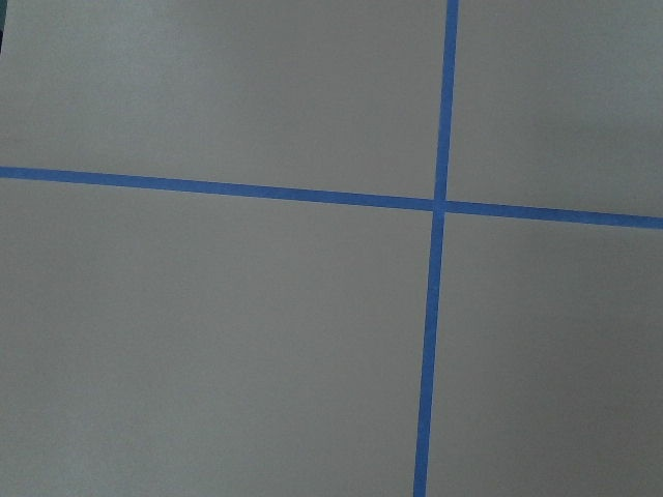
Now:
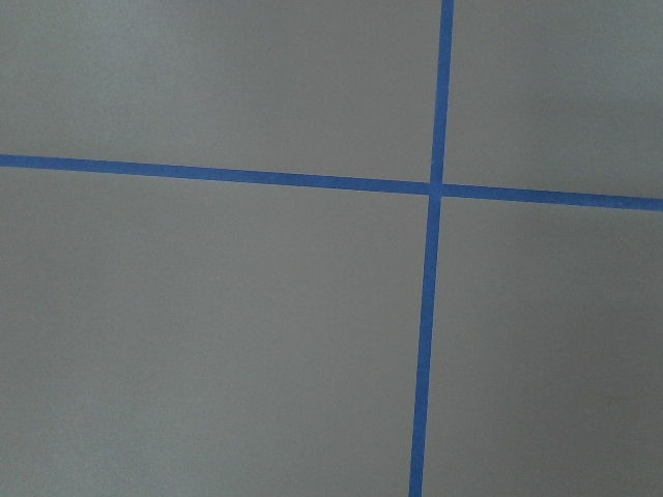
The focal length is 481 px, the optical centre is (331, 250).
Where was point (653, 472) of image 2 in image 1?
[648, 482]
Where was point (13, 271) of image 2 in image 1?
[31, 280]
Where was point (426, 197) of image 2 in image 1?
[430, 213]
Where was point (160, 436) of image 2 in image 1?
[170, 442]
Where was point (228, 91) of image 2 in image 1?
[241, 109]
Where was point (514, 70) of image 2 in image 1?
[515, 93]
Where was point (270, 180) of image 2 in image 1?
[280, 195]
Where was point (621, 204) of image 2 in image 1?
[617, 222]
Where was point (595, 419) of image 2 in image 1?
[592, 430]
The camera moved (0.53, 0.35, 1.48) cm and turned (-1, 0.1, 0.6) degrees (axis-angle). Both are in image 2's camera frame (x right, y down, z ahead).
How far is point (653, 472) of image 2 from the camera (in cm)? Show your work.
Same point in image 1: (648, 482)
Lens distortion: small
Without the rotation = (648, 482) rotated by (1, -0.1, -0.6) degrees = (647, 468)
Parallax in x = 647 - 653 = -6 px, too small to triangulate
Depth by eye ≈ 37.1 cm
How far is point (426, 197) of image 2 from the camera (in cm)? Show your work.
Same point in image 1: (430, 213)
Lens distortion: small
Without the rotation = (430, 213) rotated by (1, -0.1, -0.6) degrees = (429, 204)
Parallax in y = 204 - 197 = 7 px, too small to triangulate
Depth by eye ≈ 38.9 cm
